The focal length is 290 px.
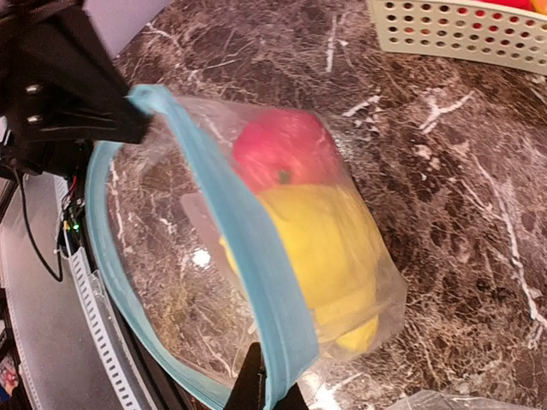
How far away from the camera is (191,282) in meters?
0.287

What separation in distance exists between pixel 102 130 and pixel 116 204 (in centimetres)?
26.6

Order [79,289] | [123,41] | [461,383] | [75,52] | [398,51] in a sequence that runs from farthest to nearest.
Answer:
[123,41]
[79,289]
[398,51]
[461,383]
[75,52]

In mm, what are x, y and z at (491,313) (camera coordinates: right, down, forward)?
(178, 84, 172)

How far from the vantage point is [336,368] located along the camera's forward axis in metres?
0.215

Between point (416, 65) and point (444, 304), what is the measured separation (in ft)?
0.709

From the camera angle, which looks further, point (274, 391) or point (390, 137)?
point (390, 137)

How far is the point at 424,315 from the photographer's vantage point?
0.642ft

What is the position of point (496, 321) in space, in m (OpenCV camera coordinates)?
(0.182, 0.091, 0.169)

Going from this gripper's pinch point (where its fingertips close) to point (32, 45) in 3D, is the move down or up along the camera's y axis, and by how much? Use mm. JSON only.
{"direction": "up", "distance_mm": 119}

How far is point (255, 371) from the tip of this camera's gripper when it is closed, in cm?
2.1

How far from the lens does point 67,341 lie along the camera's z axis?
368mm

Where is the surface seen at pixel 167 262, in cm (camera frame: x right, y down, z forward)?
(-10.7, 6.2, 30.5)

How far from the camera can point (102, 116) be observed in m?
0.126

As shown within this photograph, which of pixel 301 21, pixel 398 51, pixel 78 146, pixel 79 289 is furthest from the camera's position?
pixel 78 146

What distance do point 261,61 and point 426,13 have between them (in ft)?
0.618

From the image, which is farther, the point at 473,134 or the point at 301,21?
the point at 301,21

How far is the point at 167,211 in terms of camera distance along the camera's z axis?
0.318m

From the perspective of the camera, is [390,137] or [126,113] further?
[390,137]

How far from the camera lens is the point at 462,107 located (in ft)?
0.688

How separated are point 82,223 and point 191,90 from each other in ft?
0.854

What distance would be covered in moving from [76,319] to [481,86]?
588mm

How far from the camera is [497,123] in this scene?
194mm

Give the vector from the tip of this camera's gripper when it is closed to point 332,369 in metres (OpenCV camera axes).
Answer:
(0.056, 0.086, 0.122)

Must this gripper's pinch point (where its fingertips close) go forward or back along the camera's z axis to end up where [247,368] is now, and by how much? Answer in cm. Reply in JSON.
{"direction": "back", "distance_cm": 1.9}

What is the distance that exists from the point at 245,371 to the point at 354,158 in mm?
209

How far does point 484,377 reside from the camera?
161 millimetres
